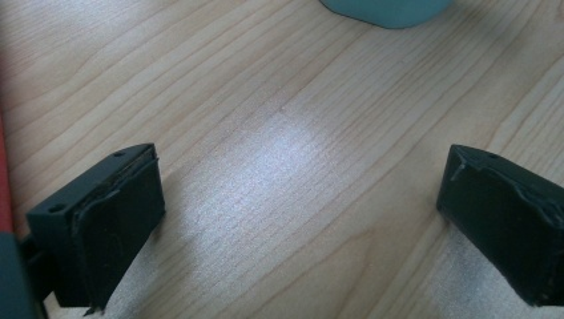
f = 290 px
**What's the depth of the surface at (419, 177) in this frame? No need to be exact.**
Estimated at 10 centimetres.

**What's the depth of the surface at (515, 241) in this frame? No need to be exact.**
Estimated at 6 centimetres.

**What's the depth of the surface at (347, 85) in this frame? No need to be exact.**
Estimated at 12 centimetres.

